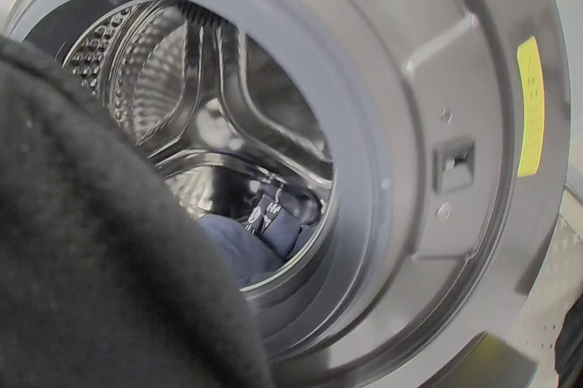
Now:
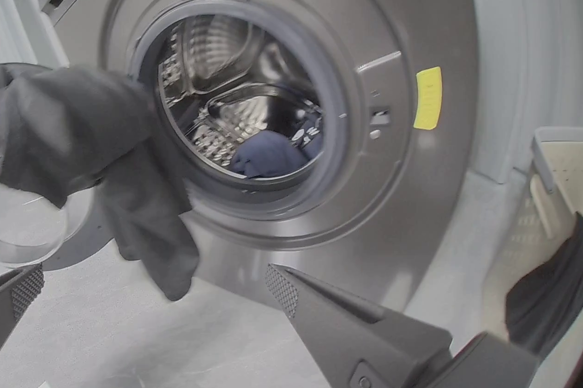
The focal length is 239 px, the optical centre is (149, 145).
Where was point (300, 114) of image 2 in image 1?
[253, 186]
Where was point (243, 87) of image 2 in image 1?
[180, 156]
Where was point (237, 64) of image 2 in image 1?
[169, 127]
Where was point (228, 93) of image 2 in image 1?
[163, 164]
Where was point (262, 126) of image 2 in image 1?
[207, 206]
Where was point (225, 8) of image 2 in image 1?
out of view
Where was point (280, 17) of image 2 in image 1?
out of view
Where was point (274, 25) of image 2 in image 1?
out of view
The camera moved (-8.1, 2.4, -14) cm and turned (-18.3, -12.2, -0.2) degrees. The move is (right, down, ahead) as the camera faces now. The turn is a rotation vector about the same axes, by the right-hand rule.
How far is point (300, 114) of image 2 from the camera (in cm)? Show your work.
In image 1: (253, 186)
Lens distortion: too large to triangulate
Depth by eye ≈ 53.2 cm
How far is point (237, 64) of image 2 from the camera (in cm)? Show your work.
In image 1: (169, 127)
Lens distortion: too large to triangulate
Depth by eye ≈ 53.3 cm
